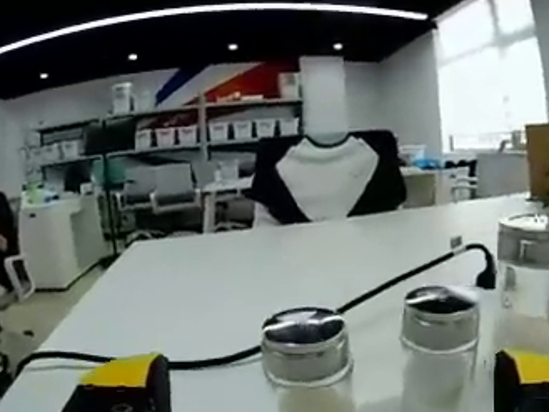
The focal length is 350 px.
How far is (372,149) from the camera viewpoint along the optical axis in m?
1.054

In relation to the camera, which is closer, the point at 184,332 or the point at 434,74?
the point at 184,332

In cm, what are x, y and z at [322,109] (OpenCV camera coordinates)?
(68.7, -142.6, 499.5)

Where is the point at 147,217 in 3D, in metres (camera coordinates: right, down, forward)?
(-1.688, 0.153, 4.436)

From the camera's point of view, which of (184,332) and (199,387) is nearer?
(199,387)

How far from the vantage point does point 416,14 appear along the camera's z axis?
340.2 cm

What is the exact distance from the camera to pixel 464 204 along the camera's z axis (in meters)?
0.987

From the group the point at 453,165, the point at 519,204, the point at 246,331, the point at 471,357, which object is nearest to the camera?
the point at 471,357

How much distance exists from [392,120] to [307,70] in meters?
1.543

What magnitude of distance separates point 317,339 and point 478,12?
4.058 meters

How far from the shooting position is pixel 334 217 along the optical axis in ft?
3.377

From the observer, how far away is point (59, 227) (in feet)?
8.945

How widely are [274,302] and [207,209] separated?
104.09 inches

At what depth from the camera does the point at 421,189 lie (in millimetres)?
2933

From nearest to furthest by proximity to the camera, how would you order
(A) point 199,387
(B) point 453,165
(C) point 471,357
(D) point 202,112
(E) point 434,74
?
(C) point 471,357
(A) point 199,387
(B) point 453,165
(E) point 434,74
(D) point 202,112

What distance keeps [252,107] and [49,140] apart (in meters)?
3.233

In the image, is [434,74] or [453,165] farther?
[434,74]

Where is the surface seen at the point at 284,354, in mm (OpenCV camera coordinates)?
(3, 68, 151)

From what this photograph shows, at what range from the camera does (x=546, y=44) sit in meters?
2.033

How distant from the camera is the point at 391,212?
970 mm

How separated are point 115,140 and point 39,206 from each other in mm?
1065

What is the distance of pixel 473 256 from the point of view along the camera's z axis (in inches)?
19.48

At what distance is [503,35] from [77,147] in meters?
5.447
